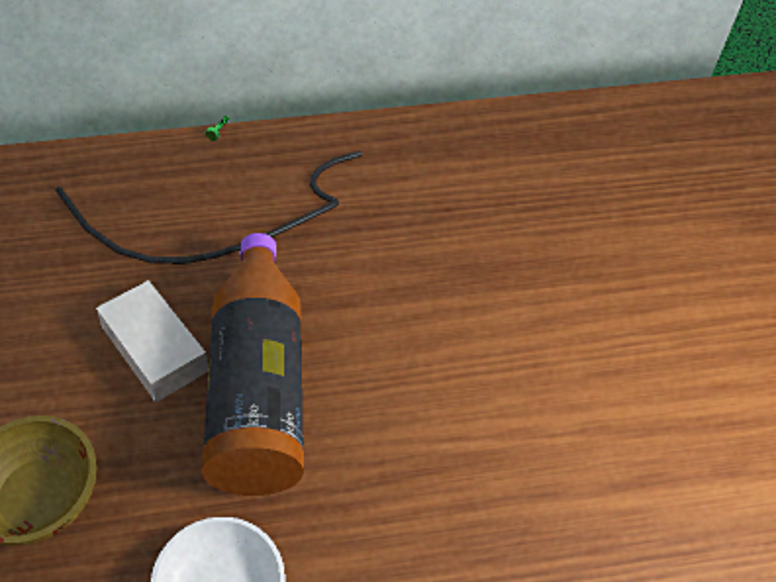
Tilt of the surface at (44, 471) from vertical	89°
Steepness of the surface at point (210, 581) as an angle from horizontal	0°
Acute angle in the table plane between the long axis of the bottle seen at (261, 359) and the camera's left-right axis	85°
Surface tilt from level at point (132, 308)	0°
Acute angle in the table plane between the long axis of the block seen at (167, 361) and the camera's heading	45°
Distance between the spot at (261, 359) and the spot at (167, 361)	9 cm
